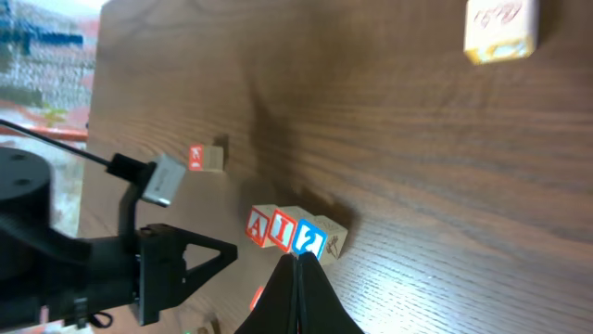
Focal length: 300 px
**Compute the depth of the point at (514,176) in camera coordinates.**
177mm

**how far away is the point at (514,176) from the point at (296,282)**
168mm

**The point at (131,37) is how far from the camera?**
623mm

**What distance is the point at (430,198) from the camera at?**
208mm

**Not the pixel distance, the real one: how far is the point at (559,80) from the point at (572,319)?**
129mm

